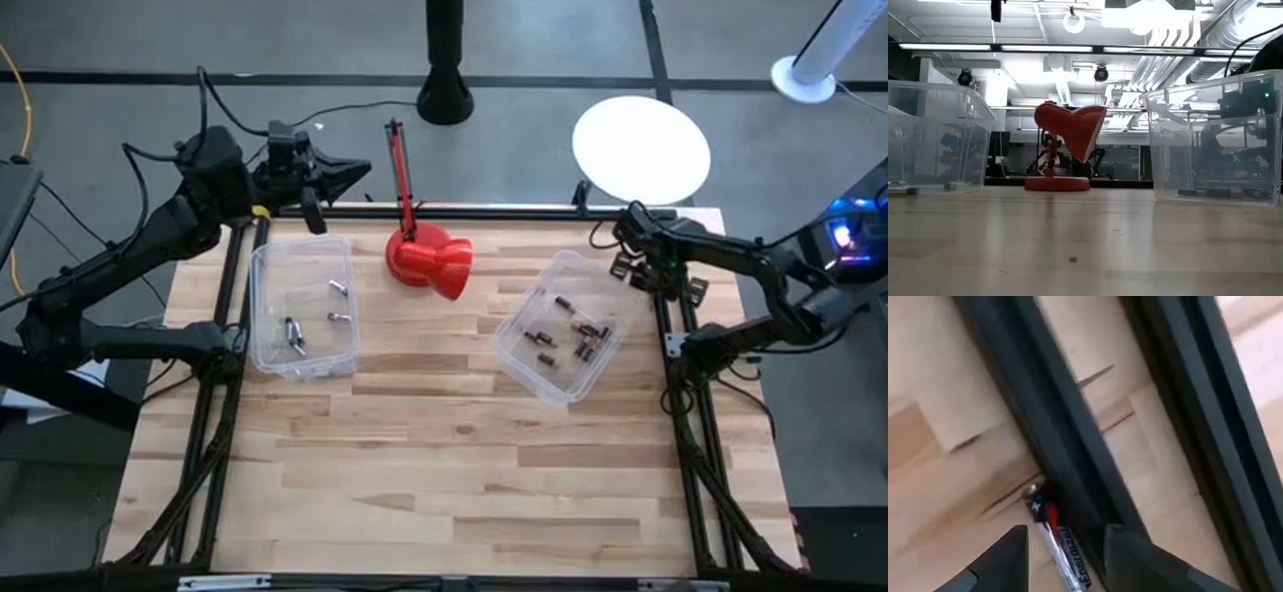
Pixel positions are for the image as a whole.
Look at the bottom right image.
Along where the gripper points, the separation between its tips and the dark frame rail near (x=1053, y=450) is 0.5 in.
